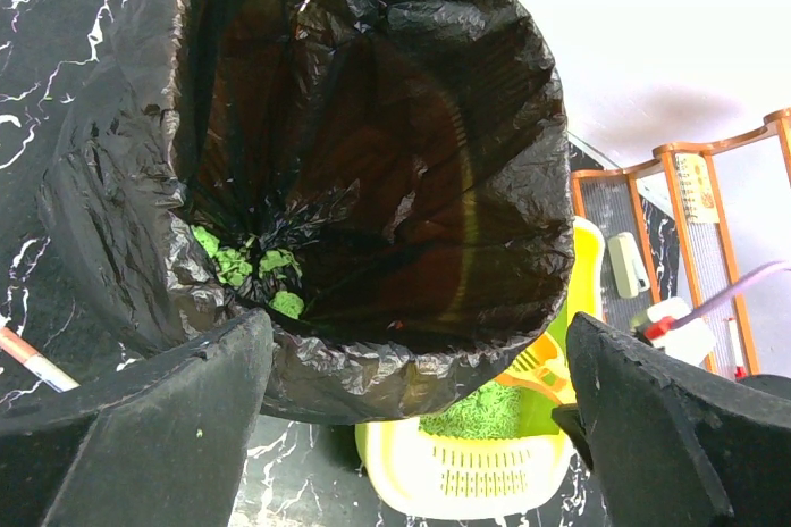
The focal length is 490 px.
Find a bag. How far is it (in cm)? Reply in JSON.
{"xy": [316, 124], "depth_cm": 39.4}
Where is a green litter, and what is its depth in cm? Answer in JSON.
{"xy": [482, 416], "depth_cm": 61.5}
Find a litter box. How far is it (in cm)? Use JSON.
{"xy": [443, 478], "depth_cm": 48.1}
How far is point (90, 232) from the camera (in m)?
0.198
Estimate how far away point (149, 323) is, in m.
0.194
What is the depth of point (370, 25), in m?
0.333
